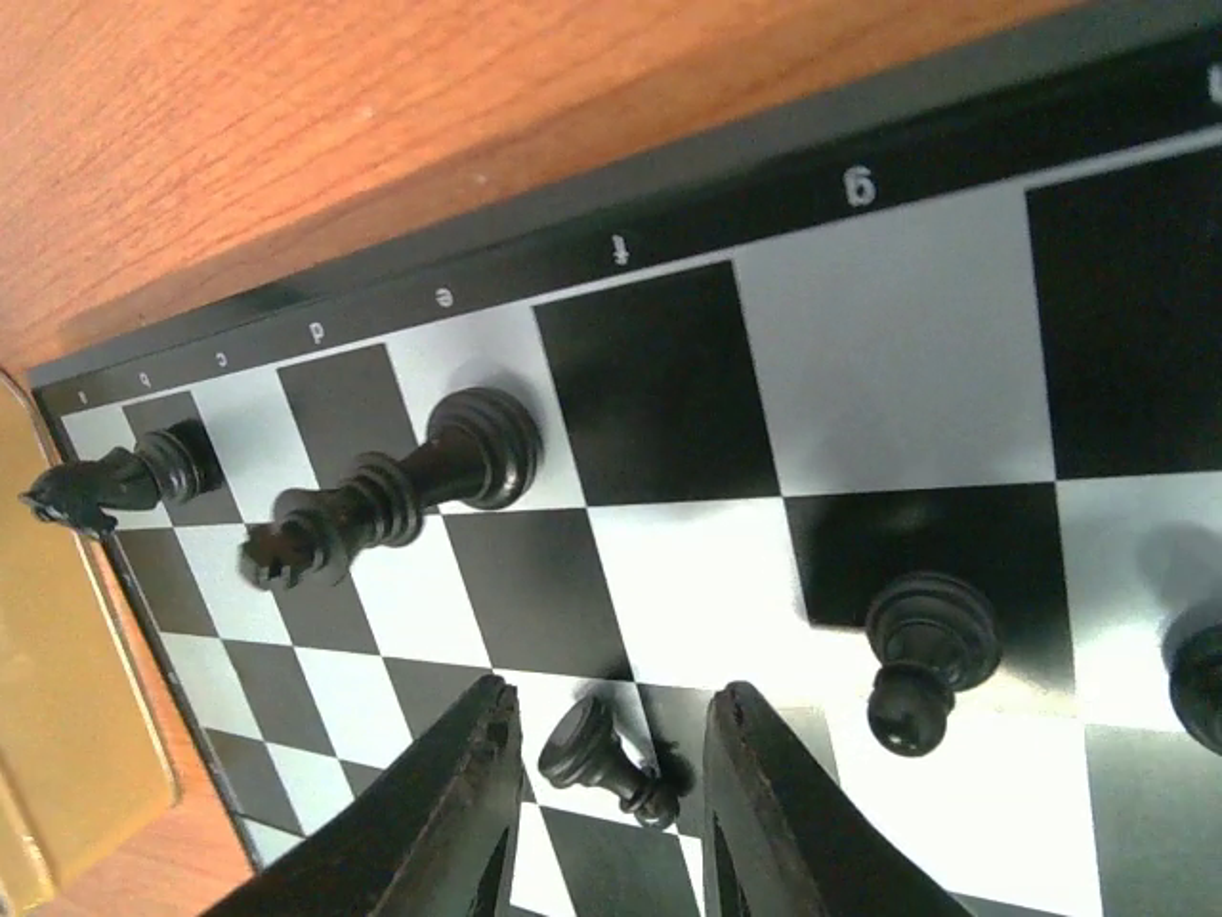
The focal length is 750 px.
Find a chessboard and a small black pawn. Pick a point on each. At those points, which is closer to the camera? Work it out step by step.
Chessboard: pixel (881, 354), depth ≈ 8.6 cm
Small black pawn: pixel (583, 753), depth ≈ 12.1 cm
Depths: 8.6 < 12.1
Answer: chessboard
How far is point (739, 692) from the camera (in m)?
0.086
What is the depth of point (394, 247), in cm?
11.8
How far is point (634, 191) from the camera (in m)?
0.094
